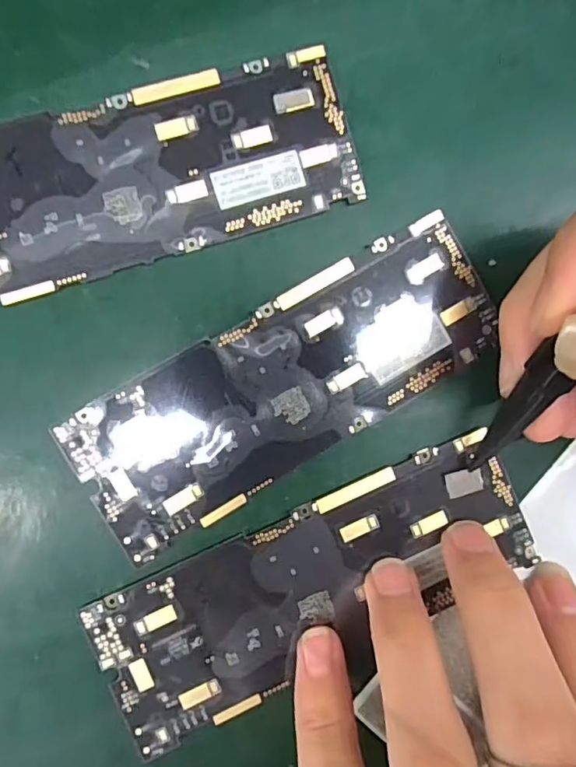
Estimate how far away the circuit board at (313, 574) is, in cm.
15.4
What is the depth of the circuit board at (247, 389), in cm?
15.6
